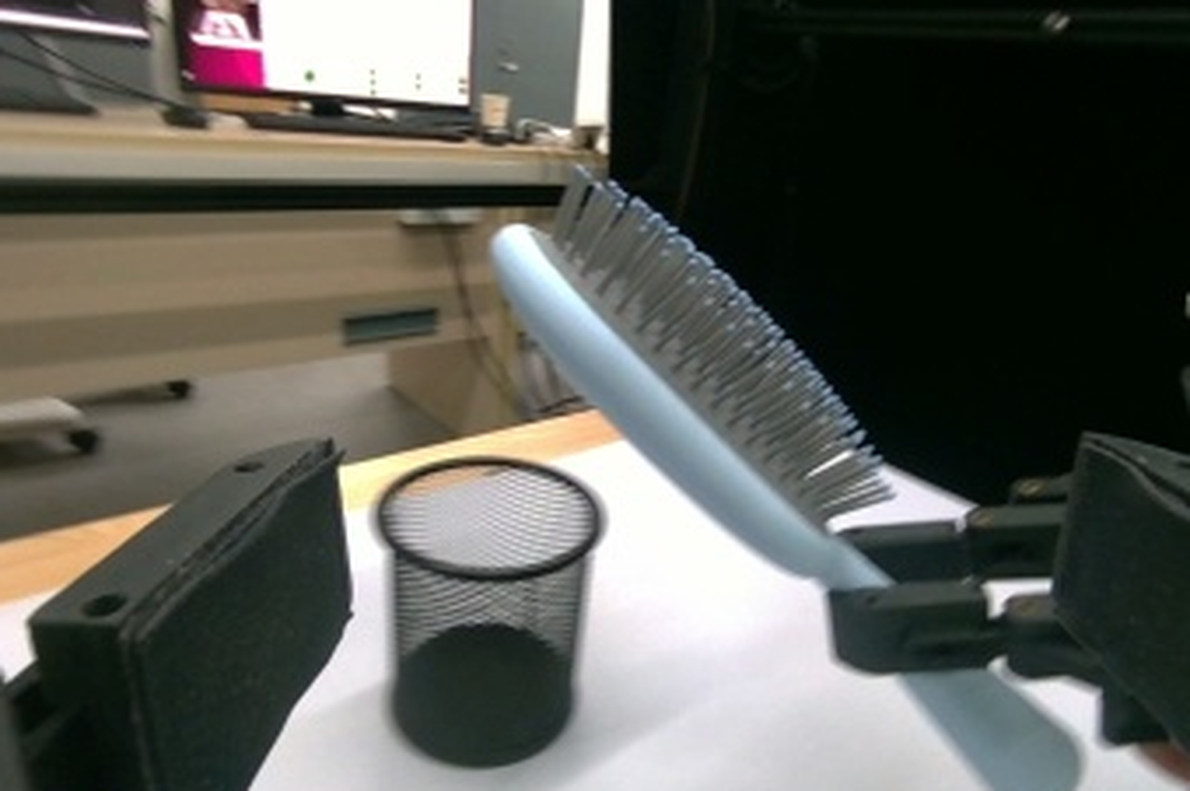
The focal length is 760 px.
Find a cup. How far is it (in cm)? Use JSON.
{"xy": [488, 519], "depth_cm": 33.4}
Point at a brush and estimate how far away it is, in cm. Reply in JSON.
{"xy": [673, 355], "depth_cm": 17.5}
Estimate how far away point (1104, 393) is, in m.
1.142
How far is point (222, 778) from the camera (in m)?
0.069
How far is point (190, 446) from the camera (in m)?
1.771
